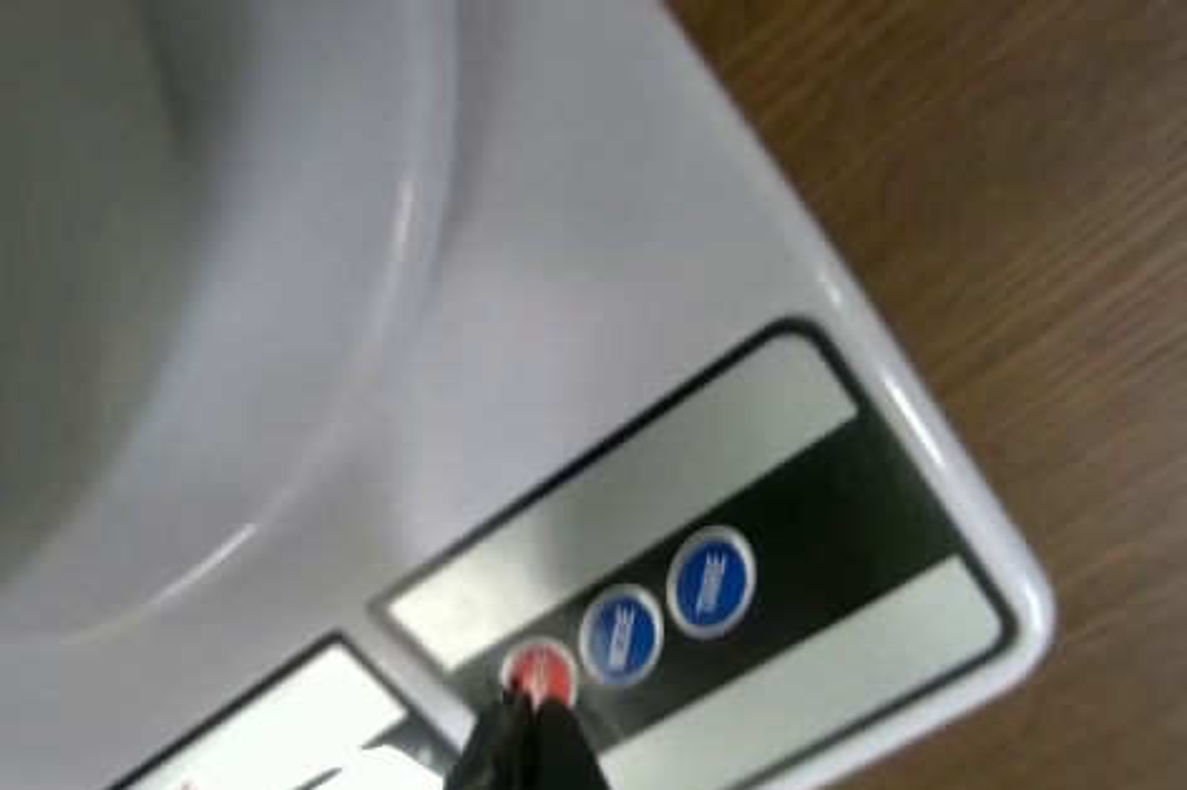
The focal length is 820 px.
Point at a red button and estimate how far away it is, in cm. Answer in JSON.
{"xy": [539, 667], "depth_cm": 11.3}
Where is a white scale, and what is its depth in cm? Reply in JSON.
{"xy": [640, 391], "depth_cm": 9.9}
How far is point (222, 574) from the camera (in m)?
0.112
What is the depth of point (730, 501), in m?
0.102
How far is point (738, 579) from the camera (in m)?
0.106
